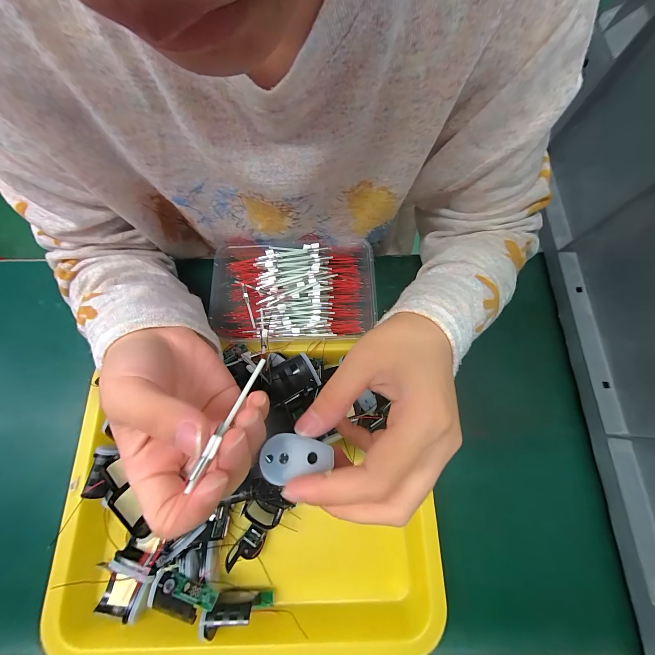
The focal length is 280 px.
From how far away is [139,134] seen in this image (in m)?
0.18

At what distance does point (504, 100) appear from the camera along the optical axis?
0.18 meters

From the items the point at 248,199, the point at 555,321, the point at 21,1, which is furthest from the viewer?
the point at 555,321

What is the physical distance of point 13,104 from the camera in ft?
0.52

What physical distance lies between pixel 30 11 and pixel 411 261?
33.2cm

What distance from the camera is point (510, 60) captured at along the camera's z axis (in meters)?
0.16

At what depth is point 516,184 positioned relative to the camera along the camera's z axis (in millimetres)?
225

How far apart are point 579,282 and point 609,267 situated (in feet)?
0.12

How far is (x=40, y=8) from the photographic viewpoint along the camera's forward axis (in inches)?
5.35

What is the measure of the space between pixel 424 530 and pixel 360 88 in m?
0.34

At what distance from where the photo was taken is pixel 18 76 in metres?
0.15

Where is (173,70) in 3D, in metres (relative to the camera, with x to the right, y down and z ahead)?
(-0.087, -0.145, 0.156)

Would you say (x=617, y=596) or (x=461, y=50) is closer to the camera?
(x=461, y=50)

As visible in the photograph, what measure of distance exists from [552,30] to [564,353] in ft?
0.92

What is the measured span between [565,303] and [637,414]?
11.9 cm

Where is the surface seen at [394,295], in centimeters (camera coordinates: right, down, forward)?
(8.5, -4.0, 34.9)

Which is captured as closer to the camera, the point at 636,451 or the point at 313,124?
the point at 313,124

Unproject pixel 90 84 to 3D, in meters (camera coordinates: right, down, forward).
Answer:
(-0.135, -0.139, 0.158)

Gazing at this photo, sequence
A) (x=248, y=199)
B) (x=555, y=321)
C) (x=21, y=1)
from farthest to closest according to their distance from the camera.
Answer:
(x=555, y=321) → (x=248, y=199) → (x=21, y=1)

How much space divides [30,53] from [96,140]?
0.158 ft

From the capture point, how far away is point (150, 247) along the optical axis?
0.917 feet

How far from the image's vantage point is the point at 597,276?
0.929ft

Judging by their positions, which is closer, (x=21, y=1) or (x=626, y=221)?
(x=21, y=1)
